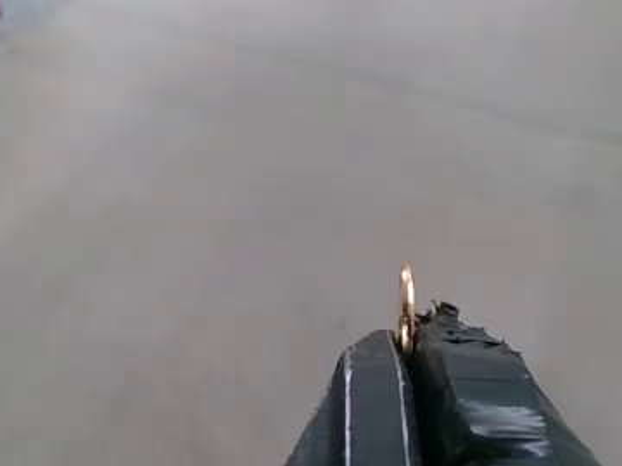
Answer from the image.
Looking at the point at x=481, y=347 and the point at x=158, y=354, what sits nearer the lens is the point at x=481, y=347.
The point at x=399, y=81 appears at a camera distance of 25.1 cm.
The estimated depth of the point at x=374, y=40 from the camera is 26.8 cm.
